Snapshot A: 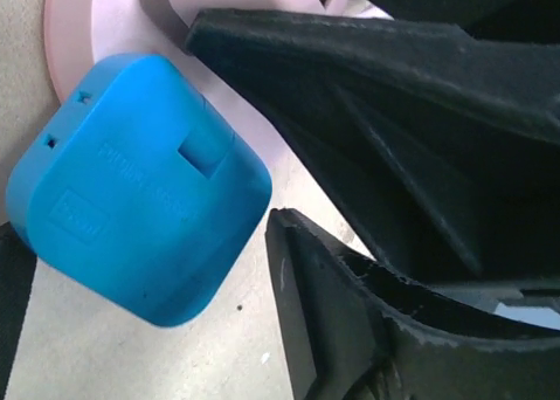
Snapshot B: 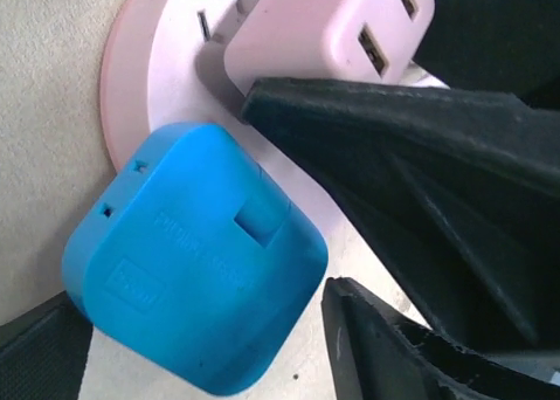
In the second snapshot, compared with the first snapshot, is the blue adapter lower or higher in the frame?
lower
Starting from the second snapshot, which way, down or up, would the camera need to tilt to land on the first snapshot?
down
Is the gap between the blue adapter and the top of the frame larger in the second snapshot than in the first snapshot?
yes
